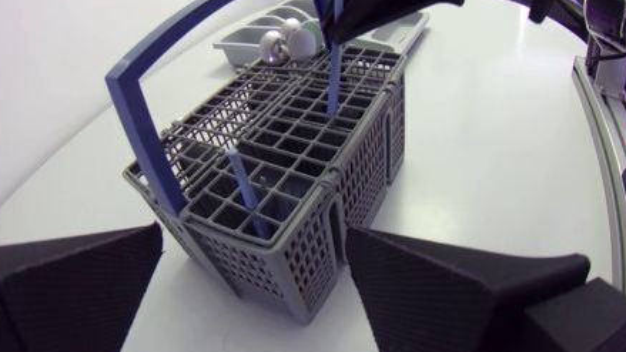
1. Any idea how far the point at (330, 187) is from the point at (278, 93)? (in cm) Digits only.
10.8
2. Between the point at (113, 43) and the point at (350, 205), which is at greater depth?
point at (113, 43)
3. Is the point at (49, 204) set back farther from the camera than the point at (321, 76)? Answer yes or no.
Yes.
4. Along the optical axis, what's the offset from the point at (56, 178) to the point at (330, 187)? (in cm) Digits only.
-26.2
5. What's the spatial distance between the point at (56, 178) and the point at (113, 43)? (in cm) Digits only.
34.4
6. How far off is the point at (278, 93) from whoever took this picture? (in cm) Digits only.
24.9
